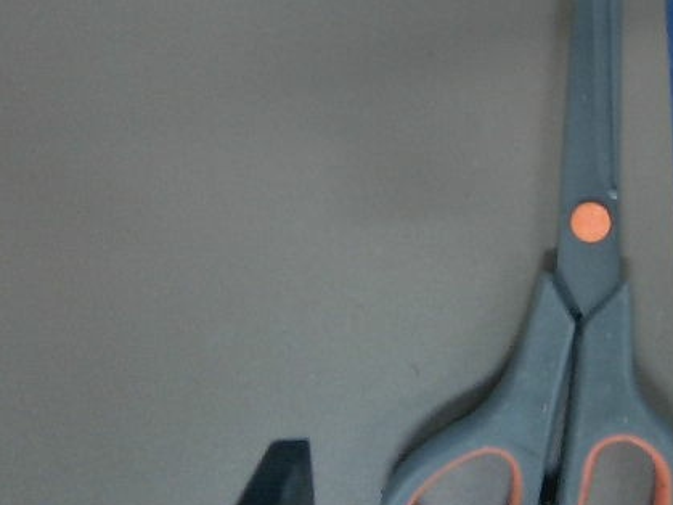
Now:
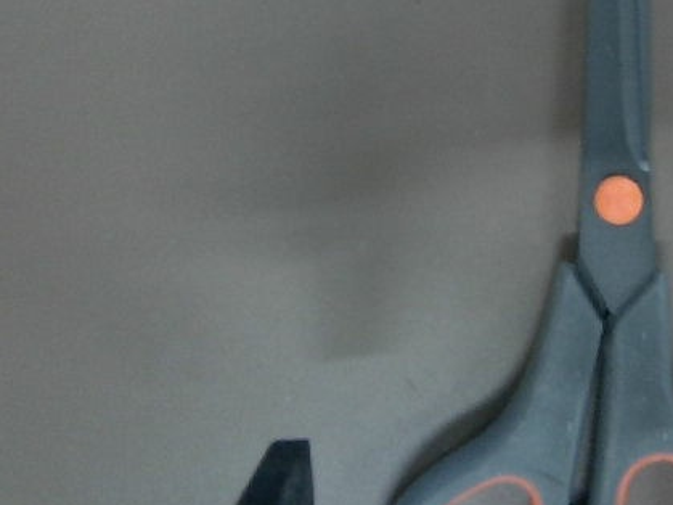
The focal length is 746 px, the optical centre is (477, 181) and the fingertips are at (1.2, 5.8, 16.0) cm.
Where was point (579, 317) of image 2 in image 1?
[555, 317]
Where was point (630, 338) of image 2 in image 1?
[597, 336]
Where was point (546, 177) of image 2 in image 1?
[532, 202]
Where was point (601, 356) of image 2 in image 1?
[573, 350]
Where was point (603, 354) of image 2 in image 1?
[575, 349]
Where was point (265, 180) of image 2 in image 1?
[300, 195]
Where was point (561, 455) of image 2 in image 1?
[537, 432]
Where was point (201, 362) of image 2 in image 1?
[241, 342]
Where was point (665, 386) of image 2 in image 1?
[627, 377]
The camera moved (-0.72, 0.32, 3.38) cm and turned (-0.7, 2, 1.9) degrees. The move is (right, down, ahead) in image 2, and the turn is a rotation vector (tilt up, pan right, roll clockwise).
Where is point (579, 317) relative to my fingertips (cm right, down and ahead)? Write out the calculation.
In image 1: (555, 317)
Lens distortion: small
Corrected for the turn = (555, 317) rotated by (0.7, -2, -1.9) degrees = (533, 305)
Disparity in x = 533 − 579 = -46 px
Pixels from centre = 533 − 477 = 56 px
Depth = (focal length × move right − pixels from centre × move ahead) / disparity = (746 × (-0.72) − 56 × 3.38) / (-46) = (-537.12 − 189.28) / (-46) = -726.4 / (-46) = 15.8 cm
Right of the camera = (x − centre x) × depth / focal length = (579 − 477) × 15.8 / 746 = 2.2 cm
Down from the camera = (y − centre y) × depth / focal length = (317 − 181) × 15.8 / 746 = 2.9 cm
From the fingertips = (right, down, depth) − fingertips = (2.2, 2.9, 15.8) − (1.2, 5.8, 16.0) = (1.0, -2.9, -0.2) cm
Between the fingers? no
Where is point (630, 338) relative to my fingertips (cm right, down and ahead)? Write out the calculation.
In image 1: (597, 336)
Lens distortion: small
Corrected for the turn = (597, 336) rotated by (0.7, -2, -1.9) degrees = (575, 322)
Disparity in x = 575 − 630 = -55 px
Pixels from centre = 575 − 477 = 98 px
Depth = (focal length × move right − pixels from centre × move ahead) / disparity = (746 × (-0.72) − 98 × 3.38) / (-55) = (-537.12 − 331.24) / (-55) = -868.36 / (-55) = 15.8 cm
Right of the camera = (x − centre x) × depth / focal length = (630 − 477) × 15.8 / 746 = 3.2 cm
Down from the camera = (y − centre y) × depth / focal length = (338 − 181) × 15.8 / 746 = 3.3 cm
From the fingertips = (right, down, depth) − fingertips = (3.2, 3.3, 15.8) − (1.2, 5.8, 16.0) = (2.0, -2.5, -0.2) cm
Between the fingers? no
